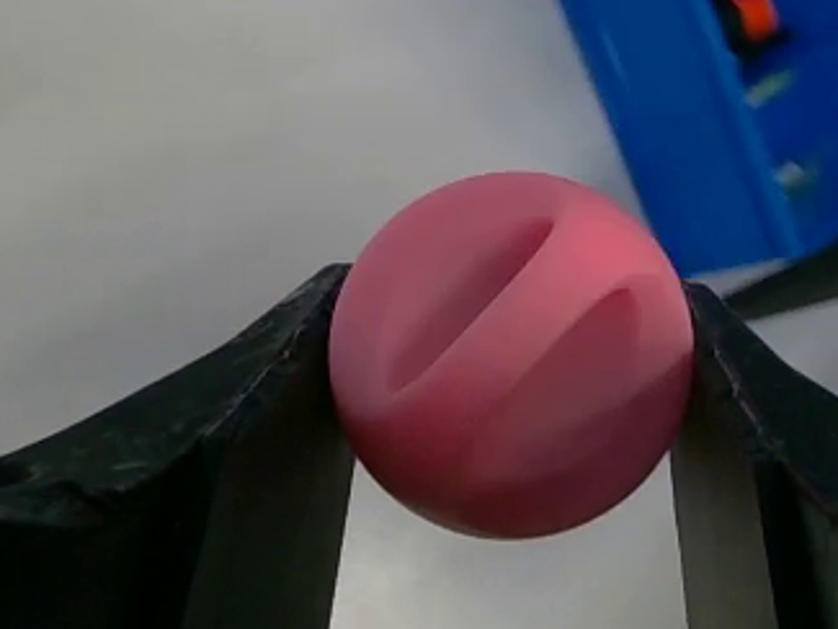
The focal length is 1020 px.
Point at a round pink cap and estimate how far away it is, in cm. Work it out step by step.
Pixel: (511, 351)
Opposite edges: (511, 174), (511, 537)
Size in the image = 537 - 174 = 363 px
True size ≈ 4.3 cm
Distance from the camera = focal length · true size / size in the image = 1020 · 4.3 / 363 = 12.1 cm
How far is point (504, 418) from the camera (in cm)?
10.9
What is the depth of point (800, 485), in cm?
7.3
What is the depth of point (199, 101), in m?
0.39
